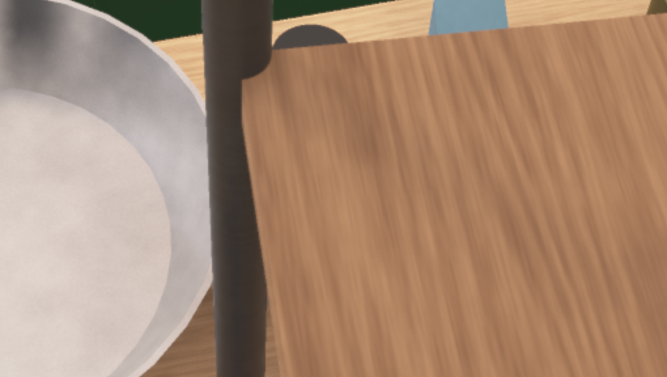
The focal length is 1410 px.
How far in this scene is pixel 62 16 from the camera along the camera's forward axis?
65.2cm

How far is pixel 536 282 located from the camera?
31.0cm

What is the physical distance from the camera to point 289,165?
1.064 feet

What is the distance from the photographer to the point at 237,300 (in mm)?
425

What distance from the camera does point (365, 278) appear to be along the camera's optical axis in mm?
308

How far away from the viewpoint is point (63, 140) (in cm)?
65.5

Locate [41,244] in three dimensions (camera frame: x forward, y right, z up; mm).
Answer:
(622, -130, -25)

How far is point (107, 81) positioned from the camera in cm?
65.5

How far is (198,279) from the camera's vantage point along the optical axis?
57.7 cm

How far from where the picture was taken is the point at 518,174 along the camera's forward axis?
0.326 meters
